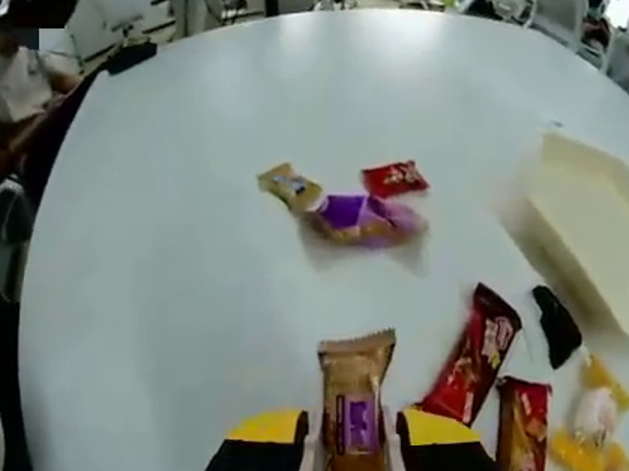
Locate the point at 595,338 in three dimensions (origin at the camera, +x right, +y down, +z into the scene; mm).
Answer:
(186, 65, 142)

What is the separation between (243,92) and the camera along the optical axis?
0.32 meters

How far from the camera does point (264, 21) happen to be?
50.4cm

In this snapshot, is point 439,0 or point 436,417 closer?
point 436,417

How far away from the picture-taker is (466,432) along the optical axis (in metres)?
0.07

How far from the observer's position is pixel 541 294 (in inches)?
6.34

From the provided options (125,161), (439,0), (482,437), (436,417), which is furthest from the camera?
(439,0)

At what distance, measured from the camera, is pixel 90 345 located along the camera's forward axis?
0.16 m

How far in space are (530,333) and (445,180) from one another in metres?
0.13

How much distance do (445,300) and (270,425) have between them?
125 millimetres

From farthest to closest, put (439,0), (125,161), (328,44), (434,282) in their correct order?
(439,0)
(328,44)
(125,161)
(434,282)

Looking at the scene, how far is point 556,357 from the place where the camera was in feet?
0.45

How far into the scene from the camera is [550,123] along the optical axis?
29.3 cm

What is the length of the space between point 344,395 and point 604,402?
154 millimetres

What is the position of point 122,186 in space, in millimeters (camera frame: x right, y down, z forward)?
(-170, -46, 241)

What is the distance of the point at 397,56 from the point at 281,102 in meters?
0.20

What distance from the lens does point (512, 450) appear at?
106 millimetres

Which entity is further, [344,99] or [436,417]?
[344,99]

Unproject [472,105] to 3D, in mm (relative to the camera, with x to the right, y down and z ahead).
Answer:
(168, -148, 299)

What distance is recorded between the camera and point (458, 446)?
0.07m

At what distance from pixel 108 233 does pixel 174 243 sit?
6.8 centimetres

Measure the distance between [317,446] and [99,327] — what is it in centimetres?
16.5

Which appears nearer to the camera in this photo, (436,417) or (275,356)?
(436,417)
